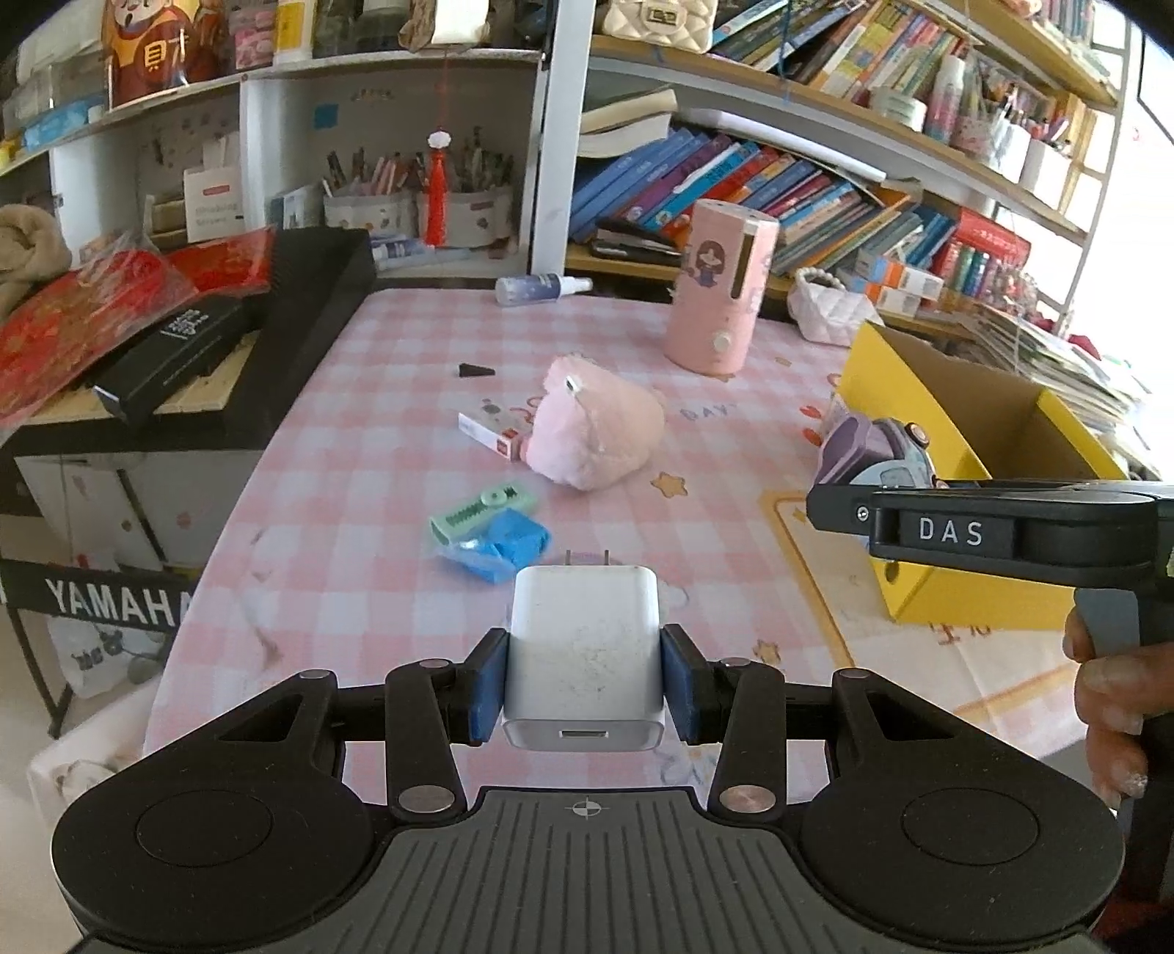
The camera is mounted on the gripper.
How far off is the yellow cardboard box from whoever took this picture? I need it in m.

It's roughly 0.430 m from the lens.

Compare the pink plush toy with the tall pink cylinder: which one is closer to the camera?

The pink plush toy.

How much is the width of the pink plush toy? I need it in m.

About 0.078 m across.

